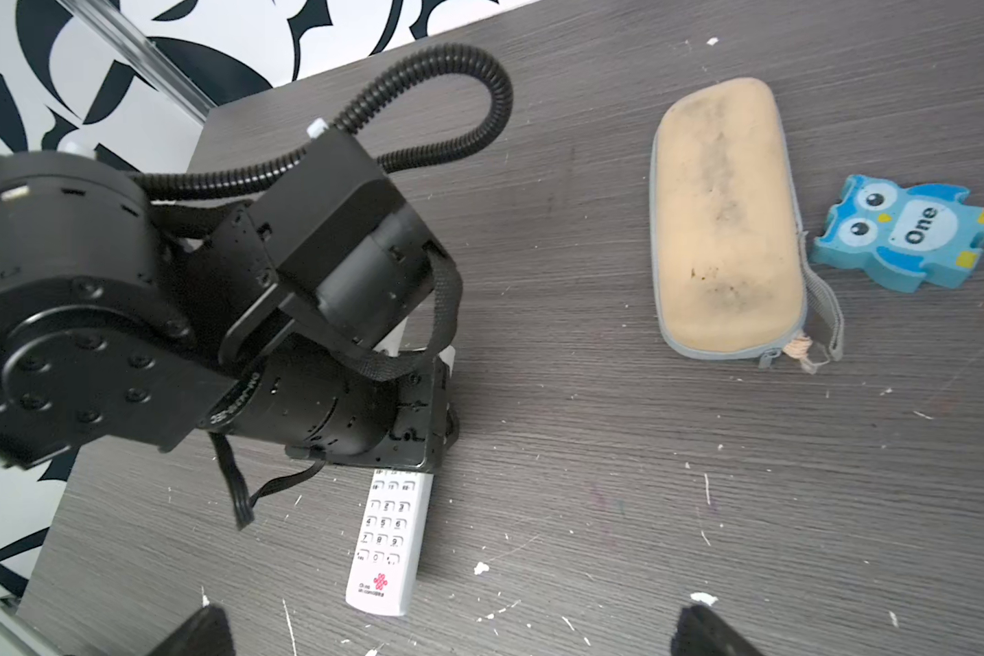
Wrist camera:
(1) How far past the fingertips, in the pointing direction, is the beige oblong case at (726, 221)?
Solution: 21.7 cm
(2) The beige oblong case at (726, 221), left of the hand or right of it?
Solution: Right
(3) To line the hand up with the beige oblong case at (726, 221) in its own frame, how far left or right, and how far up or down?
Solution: Right: 16.5 cm, up: 3.6 cm
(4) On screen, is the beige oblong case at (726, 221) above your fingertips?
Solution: Yes
